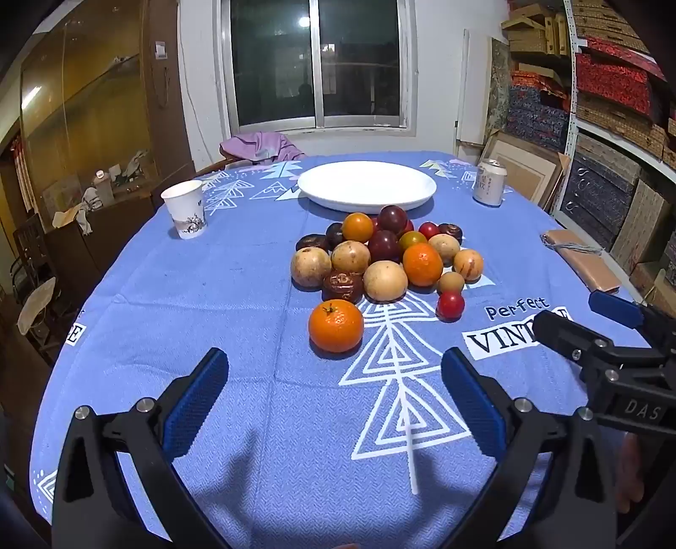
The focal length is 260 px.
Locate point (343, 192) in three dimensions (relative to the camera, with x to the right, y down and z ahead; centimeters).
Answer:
(1.9, -16.4, 47.8)

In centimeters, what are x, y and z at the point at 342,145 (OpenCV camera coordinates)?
(5.4, -80.5, 143.1)

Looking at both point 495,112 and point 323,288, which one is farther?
point 495,112

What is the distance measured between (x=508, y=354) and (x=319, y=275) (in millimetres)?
206

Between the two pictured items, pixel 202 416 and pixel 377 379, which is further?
pixel 377 379

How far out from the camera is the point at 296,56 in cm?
114.2

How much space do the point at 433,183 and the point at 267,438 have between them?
472 mm

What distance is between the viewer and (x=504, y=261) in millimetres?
310

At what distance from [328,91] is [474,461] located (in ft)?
5.704

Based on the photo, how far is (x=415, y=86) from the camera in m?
1.218

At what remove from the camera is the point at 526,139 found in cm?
109.1

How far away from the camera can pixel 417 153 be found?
2.418 feet

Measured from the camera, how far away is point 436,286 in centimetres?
28.0

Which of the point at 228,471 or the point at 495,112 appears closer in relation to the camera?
the point at 228,471

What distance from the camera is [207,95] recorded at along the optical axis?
1099mm

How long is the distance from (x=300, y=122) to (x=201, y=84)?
0.685m

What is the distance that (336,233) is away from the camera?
33.1cm
